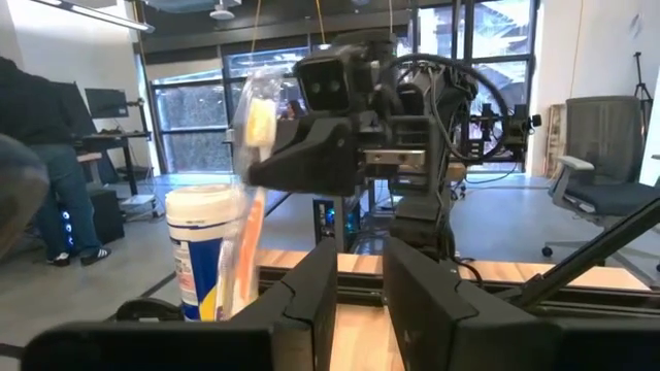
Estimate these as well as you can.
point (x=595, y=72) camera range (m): 3.64
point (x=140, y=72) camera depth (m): 4.92
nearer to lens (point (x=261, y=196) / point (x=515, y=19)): point (x=261, y=196)
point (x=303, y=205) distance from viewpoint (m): 3.83
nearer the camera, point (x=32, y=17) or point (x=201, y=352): point (x=201, y=352)
